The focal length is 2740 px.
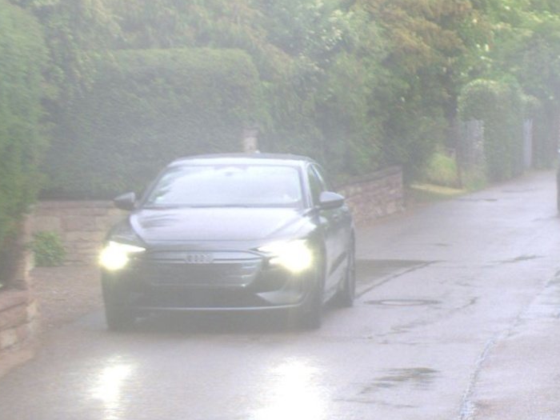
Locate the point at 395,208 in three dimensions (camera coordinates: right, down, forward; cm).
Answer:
(184, -2, 4361)

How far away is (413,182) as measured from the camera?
45579 mm

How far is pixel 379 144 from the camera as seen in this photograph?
41.8 meters

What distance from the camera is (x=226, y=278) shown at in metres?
23.3

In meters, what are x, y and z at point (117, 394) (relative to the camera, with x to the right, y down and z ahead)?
(-1.07, 1.20, 18.03)

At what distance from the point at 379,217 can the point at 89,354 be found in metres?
21.2

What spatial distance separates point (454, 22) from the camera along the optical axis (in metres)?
44.7

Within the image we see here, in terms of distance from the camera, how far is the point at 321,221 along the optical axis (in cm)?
2358

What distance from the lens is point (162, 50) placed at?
3331 centimetres

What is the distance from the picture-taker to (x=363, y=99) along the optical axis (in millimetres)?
39158

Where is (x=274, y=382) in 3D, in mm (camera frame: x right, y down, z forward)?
(-43, 1171, 18722)

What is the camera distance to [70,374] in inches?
751

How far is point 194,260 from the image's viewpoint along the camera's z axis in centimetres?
2338
